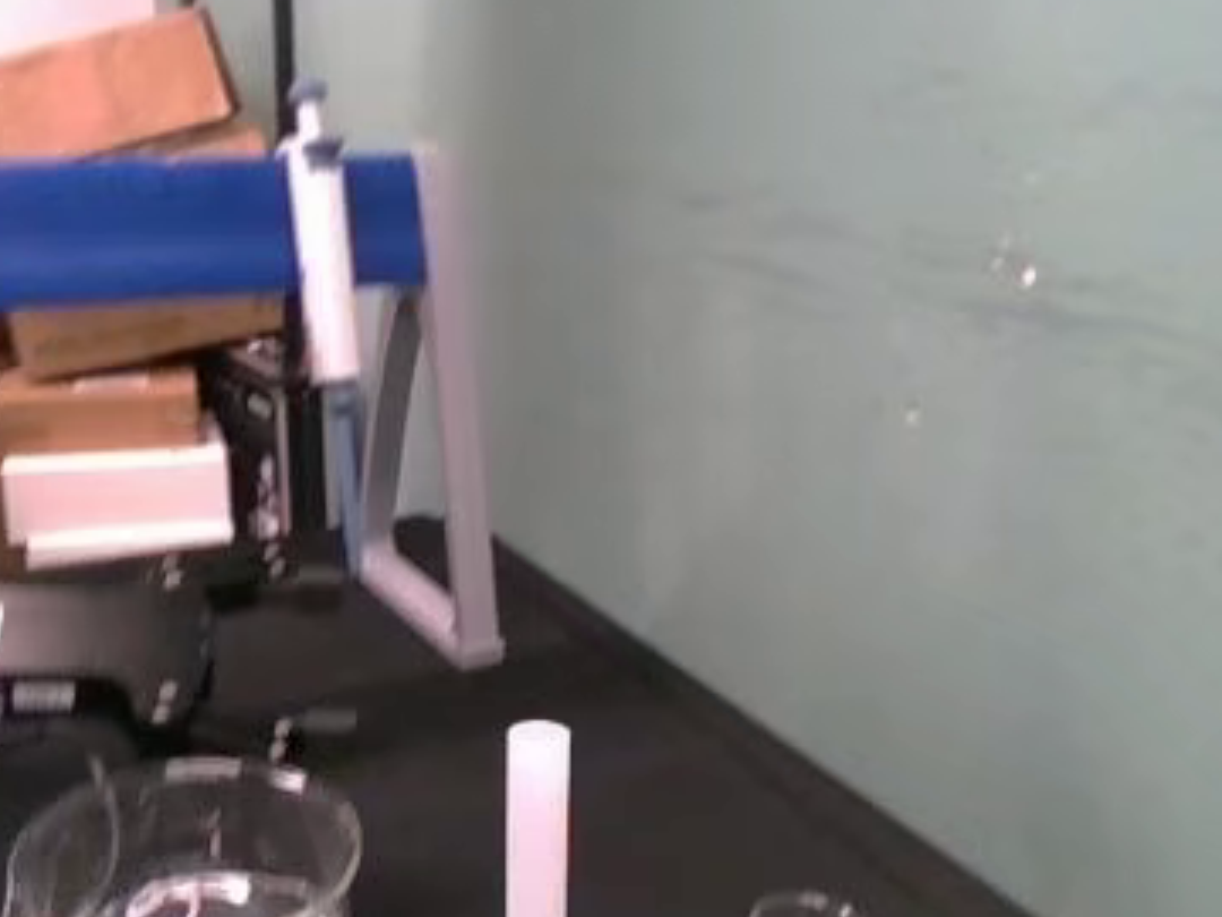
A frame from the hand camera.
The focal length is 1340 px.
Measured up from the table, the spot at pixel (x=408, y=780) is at 0.000 m.
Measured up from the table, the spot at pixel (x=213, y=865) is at 0.090 m.
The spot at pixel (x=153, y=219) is 0.244 m above the table.
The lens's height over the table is 0.329 m.
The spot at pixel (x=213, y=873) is 0.087 m above the table.
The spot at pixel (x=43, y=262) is 0.228 m above the table.
